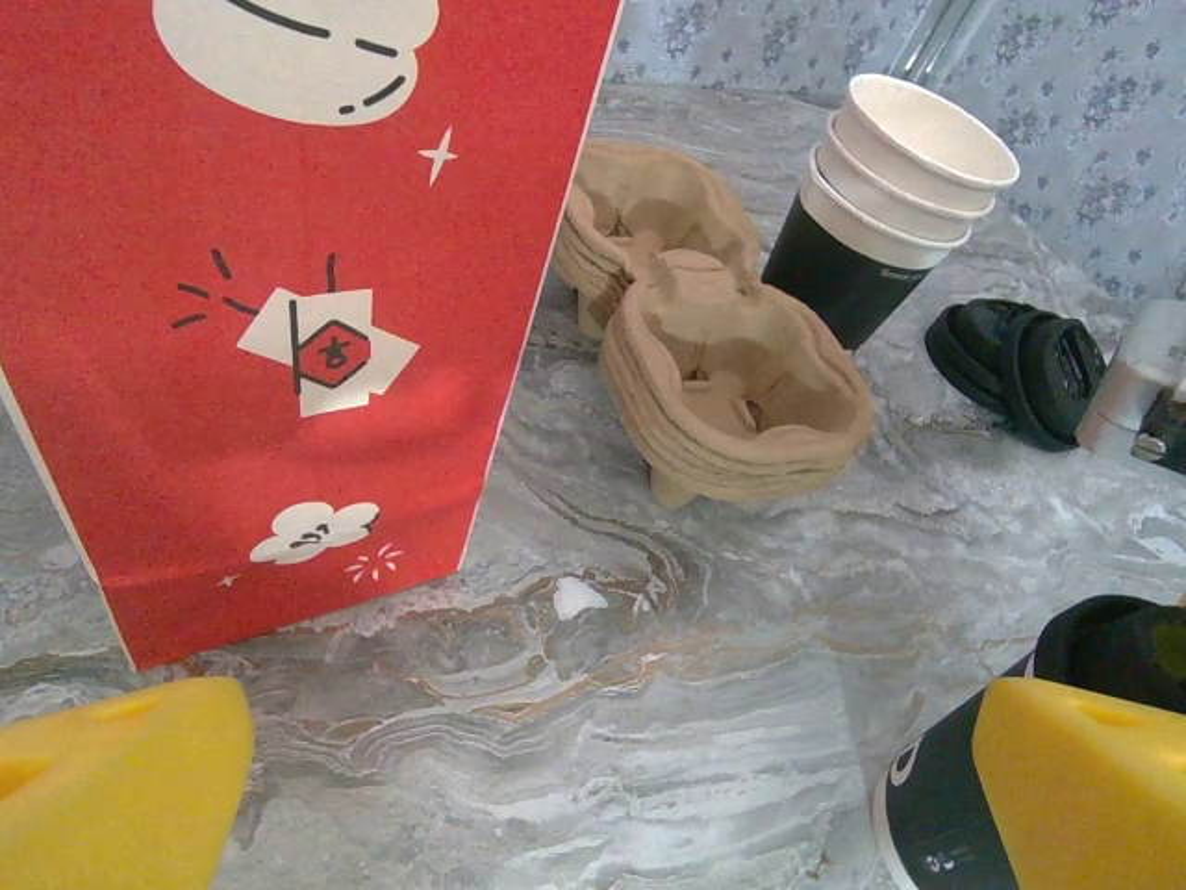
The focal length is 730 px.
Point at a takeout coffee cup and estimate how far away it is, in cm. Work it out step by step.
Pixel: (838, 258)
Opposite edges: (784, 221), (911, 291)
Span in pixels = sqrt((911 - 784)^2 + (291 - 221)^2) = 145 px
Real span ≈ 7.2 cm
Distance = focal length * real span / span in pixels = 730 * 7.2 / 145 = 36.2 cm
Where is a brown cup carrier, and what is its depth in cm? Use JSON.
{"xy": [744, 403], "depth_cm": 34.6}
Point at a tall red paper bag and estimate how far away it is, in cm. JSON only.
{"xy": [282, 208], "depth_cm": 13.3}
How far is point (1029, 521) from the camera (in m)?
0.400
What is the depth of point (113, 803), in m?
0.070
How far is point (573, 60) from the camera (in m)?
0.136
